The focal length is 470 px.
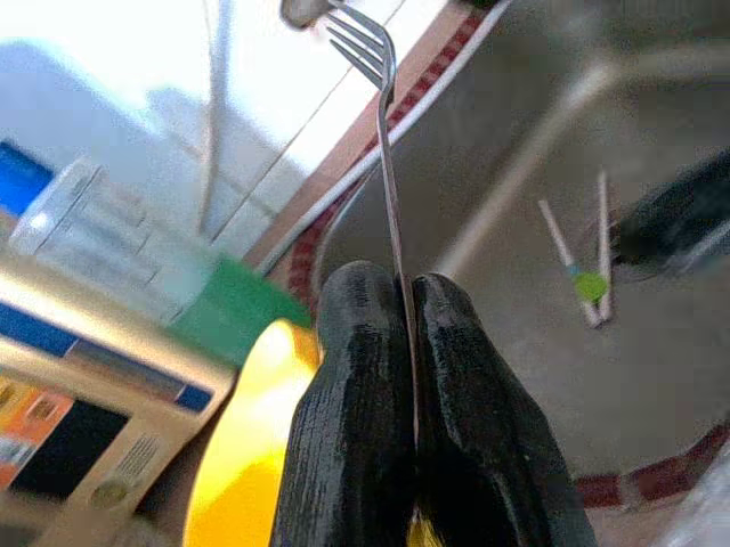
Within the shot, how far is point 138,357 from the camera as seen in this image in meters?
0.270

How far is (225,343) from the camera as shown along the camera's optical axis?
291 mm

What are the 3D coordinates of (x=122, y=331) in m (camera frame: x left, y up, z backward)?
(0.141, -0.033, -0.262)

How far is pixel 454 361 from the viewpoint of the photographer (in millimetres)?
66

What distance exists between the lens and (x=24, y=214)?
23.1cm

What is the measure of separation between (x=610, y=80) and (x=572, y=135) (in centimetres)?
6.3

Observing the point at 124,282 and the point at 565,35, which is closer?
the point at 124,282

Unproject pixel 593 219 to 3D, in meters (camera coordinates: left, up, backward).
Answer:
(-0.199, 0.049, -0.413)

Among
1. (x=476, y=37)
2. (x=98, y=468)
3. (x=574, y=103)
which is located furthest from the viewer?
(x=574, y=103)

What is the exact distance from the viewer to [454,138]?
43.8 centimetres

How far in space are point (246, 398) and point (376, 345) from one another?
17.0cm

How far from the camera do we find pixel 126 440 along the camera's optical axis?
280 millimetres

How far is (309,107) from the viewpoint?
457 mm

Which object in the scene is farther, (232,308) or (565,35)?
(565,35)

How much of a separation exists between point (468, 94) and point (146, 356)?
349 millimetres

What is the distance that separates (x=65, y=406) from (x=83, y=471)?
4.6 cm

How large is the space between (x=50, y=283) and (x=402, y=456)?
0.252 meters

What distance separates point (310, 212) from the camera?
1.339ft

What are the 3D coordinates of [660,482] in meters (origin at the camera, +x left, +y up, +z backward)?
(-0.087, -0.063, -0.138)

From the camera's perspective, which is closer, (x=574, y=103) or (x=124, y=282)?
(x=124, y=282)

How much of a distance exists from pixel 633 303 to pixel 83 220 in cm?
36.6

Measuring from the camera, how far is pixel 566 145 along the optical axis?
47.2 centimetres

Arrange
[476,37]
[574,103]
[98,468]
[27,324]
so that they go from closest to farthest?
[27,324], [98,468], [476,37], [574,103]
